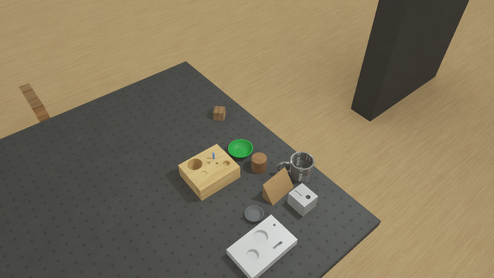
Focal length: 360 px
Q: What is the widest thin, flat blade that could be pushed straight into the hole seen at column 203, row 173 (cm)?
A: 2.0 cm.
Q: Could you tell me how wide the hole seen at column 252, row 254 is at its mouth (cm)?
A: 3.3 cm.
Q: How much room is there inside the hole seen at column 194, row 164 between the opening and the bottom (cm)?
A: 3.7 cm.
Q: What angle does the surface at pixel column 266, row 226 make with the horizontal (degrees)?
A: 0 deg.
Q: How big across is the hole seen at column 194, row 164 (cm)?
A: 4.5 cm.
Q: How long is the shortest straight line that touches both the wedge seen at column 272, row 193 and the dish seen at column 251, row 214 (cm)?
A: 3.4 cm.
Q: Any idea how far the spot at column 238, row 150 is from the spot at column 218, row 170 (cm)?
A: 13.9 cm.
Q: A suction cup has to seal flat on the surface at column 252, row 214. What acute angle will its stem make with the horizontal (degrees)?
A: 89 deg.
